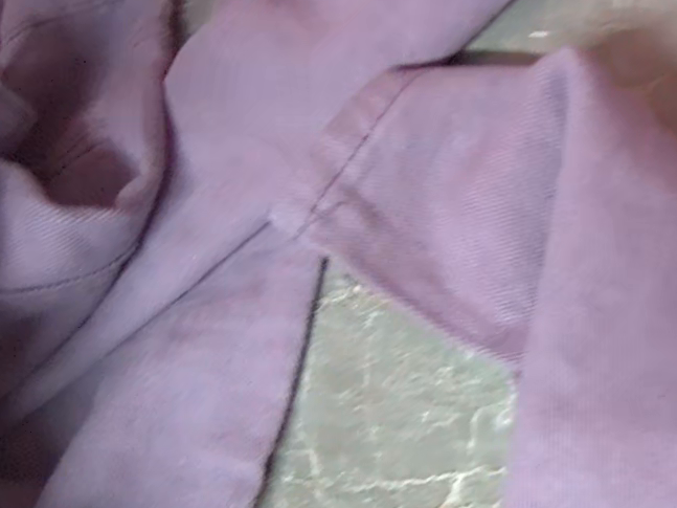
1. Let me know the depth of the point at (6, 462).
About 32.9 cm
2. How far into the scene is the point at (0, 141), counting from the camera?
About 33.9 cm
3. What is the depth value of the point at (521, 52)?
About 24.9 cm
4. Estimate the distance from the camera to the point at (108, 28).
About 35.8 cm
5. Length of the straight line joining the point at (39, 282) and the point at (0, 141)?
About 7.1 cm
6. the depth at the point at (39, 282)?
About 29.7 cm
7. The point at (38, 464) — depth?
About 32.3 cm
